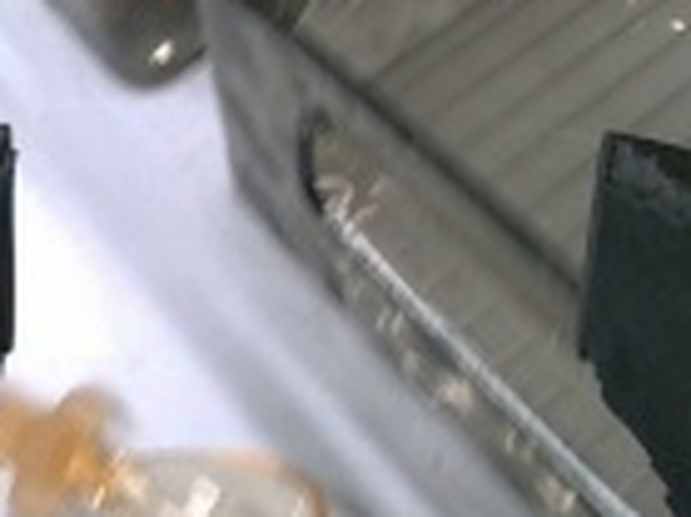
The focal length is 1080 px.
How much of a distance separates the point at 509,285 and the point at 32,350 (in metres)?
0.111

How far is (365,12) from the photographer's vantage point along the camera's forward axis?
23.2 centimetres

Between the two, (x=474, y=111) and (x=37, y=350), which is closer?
(x=37, y=350)

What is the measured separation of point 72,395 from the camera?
0.206 metres

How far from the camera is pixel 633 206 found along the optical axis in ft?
0.313

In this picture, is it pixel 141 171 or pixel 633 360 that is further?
pixel 141 171

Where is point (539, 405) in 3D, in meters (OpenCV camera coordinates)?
(0.028, 0.021, 0.171)

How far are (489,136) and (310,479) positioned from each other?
0.086m

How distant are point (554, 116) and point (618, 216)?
0.152 metres

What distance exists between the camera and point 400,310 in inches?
7.69

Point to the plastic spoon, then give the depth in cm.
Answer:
(201,514), 20.3 cm

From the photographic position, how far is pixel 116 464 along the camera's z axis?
0.201 m

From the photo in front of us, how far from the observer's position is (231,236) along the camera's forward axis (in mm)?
233

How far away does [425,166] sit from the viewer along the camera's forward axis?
151mm

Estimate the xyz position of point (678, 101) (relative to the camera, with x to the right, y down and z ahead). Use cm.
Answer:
(7.2, -3.5, 24.6)

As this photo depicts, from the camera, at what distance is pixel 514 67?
253 mm

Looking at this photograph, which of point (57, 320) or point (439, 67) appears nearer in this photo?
point (57, 320)

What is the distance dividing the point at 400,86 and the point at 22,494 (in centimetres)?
12.1
